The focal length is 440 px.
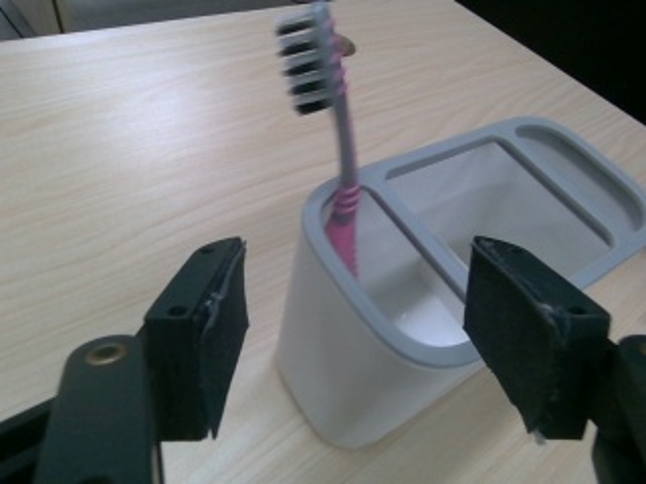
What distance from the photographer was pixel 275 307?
24.8 centimetres

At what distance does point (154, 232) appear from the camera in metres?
0.262

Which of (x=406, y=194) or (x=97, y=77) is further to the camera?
(x=97, y=77)

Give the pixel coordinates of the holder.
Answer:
[412,333]

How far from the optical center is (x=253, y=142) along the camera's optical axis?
0.329 meters

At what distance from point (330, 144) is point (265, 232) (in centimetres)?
10.5

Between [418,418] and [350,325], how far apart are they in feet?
0.384

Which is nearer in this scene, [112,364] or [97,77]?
[112,364]

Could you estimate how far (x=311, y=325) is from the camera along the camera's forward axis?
0.537ft

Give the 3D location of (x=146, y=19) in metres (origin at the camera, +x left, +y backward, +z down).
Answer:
(0.667, -1.633, -0.842)

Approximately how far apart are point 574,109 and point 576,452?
36.0cm

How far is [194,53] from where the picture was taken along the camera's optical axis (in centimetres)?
38.5

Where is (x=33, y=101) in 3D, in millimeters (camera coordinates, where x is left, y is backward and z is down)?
(209, -310, -101)

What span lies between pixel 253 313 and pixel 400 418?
0.338ft

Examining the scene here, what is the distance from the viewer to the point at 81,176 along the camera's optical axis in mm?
278

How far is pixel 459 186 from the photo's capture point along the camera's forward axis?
0.215 meters

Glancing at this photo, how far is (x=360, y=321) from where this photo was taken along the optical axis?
0.127m

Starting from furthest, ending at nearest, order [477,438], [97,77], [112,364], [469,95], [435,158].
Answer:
[469,95]
[97,77]
[477,438]
[435,158]
[112,364]
